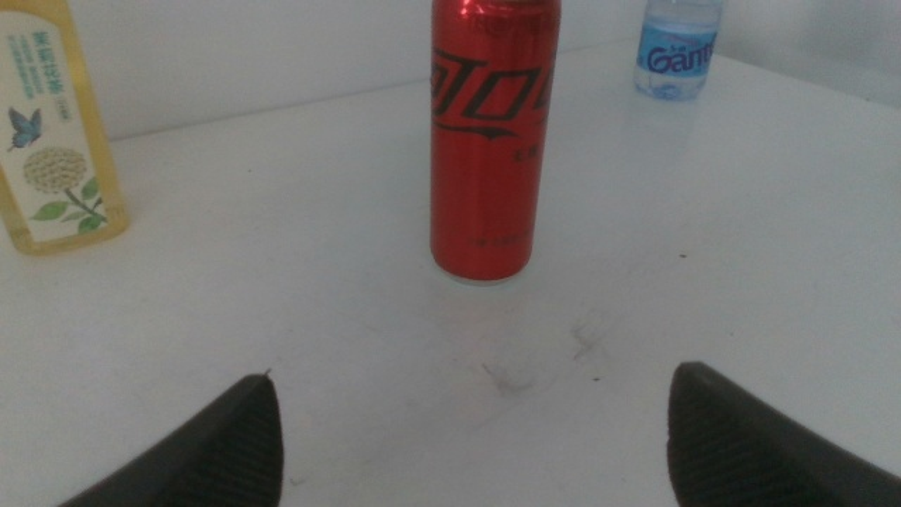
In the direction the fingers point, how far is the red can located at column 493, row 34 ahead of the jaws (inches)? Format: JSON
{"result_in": 6.8}
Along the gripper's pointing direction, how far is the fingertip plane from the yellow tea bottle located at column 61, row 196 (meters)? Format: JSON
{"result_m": 0.232}
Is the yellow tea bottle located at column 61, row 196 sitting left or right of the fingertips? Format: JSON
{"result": "left"}
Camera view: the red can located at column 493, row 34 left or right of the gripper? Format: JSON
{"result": "right"}
